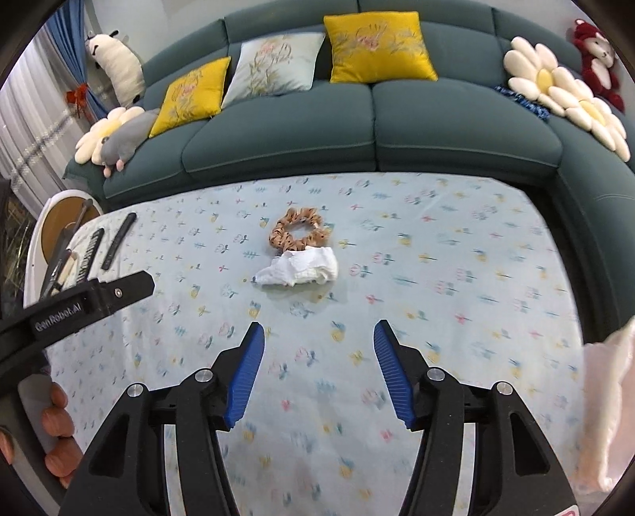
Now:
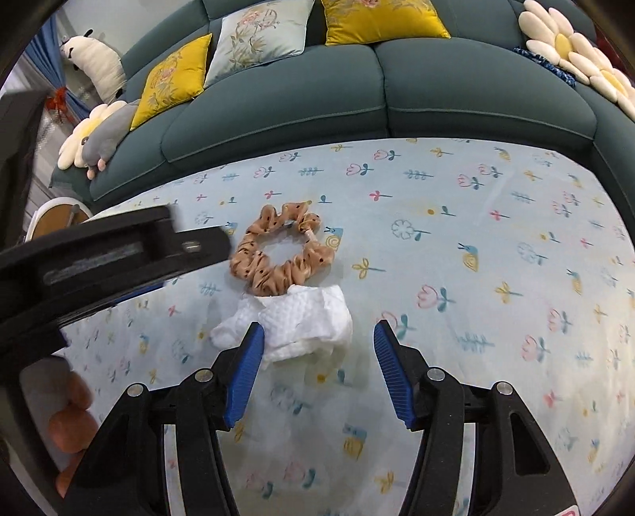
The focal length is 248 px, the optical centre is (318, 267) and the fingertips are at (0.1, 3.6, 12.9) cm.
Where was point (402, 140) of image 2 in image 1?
[386, 173]
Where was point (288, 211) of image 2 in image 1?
[304, 212]
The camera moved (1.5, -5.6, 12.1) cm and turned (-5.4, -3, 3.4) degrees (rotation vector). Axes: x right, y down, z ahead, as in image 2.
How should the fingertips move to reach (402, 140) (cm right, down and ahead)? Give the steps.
In image 1: (386, 173)
Lens distortion: too large to triangulate
Depth by eye ≈ 20.7 cm
Right of the camera ≈ 8.1 cm
Down from the camera ≈ -12.2 cm
From the fingertips = (right, down, depth) - fingertips = (8.1, -12.2, 20.7) - (0.1, 3.6, 12.9) = (8.0, -15.8, 7.8) cm
Is that point where the fingertips would close? no
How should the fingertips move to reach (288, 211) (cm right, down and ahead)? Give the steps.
In image 1: (304, 212)
Lens distortion: small
Corrected for the turn = (304, 212) rotated by (5.4, 3, -3.4) degrees = (313, 188)
Parallax in x = 313 - 288 = 25 px
Pixels from centre = 313 - 318 = -5 px
Depth = (focal length * move right - pixels from centre * move ahead) / parallax = (248 * 1.5 - (-5) * 12.1) / 25 = (372 - (-60.5)) / 25 = 432.5 / 25 = 17.3 cm
Right of the camera = (x - centre x) * depth / focal length = (288 - 318) * 17.3 / 248 = -2.1 cm
Down from the camera = (y - centre y) * depth / focal length = (211 - 267) * 17.3 / 248 = -3.9 cm
From the fingertips = (right, down, depth) - fingertips = (-2.1, -3.9, 17.3) - (0.1, 3.6, 12.9) = (-2.2, -7.5, 4.4) cm
Is that point where the fingertips would close? no
